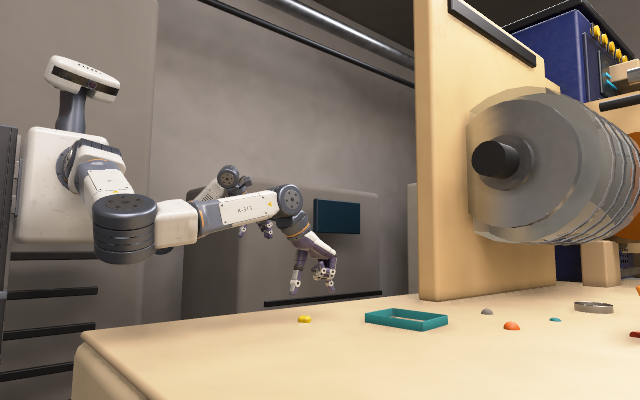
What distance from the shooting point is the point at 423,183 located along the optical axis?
134.0cm

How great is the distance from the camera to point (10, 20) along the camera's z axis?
1481mm

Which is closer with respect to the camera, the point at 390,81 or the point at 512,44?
the point at 512,44

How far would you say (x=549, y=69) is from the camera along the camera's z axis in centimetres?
221.1

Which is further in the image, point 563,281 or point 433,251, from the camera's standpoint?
point 563,281

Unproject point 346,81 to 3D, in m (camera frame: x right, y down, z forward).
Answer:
(0.295, -1.320, 4.531)

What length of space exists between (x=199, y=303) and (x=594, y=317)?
6.708 ft

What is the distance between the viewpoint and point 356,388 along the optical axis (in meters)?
0.498

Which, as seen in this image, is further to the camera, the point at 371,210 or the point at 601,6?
the point at 601,6

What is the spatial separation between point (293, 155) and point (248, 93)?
71.6 centimetres

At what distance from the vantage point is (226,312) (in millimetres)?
2191

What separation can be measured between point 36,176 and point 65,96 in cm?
28.3

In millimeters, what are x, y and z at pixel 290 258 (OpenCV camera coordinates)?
(-168, 334, 2321)

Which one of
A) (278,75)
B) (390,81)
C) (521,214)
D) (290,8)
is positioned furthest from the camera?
(390,81)

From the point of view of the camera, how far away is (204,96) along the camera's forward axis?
3413 millimetres

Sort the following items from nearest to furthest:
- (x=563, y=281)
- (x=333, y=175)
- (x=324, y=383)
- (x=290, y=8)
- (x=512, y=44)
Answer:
(x=324, y=383)
(x=512, y=44)
(x=563, y=281)
(x=290, y=8)
(x=333, y=175)

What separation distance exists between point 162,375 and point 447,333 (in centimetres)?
54.2

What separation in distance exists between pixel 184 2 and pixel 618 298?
3.516m

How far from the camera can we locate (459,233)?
1.374 m

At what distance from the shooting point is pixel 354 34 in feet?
11.430

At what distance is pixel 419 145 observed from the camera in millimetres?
1364

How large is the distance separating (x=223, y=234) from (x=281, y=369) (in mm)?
1785

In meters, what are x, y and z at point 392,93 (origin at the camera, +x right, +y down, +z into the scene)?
(0.899, -1.320, 5.043)
